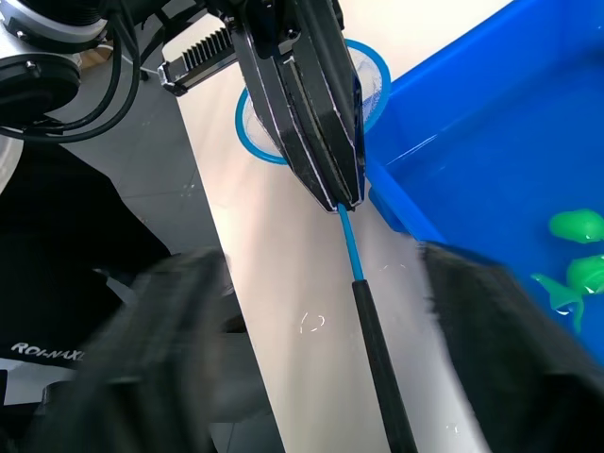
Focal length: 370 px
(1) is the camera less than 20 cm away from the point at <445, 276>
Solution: yes
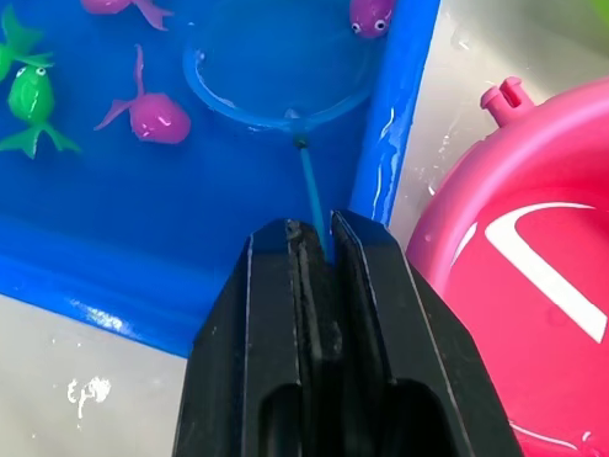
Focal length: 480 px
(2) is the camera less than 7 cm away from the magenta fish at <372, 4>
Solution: no
